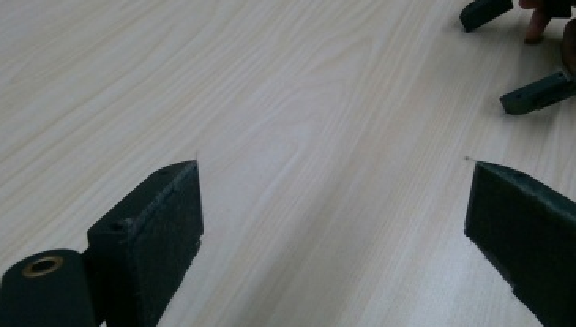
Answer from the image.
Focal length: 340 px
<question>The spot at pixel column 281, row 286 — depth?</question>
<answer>184 mm</answer>
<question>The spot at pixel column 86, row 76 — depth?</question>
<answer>248 mm</answer>
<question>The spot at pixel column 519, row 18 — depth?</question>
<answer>312 mm</answer>
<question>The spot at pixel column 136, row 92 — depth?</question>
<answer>243 mm</answer>
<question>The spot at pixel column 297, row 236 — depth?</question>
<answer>198 mm</answer>
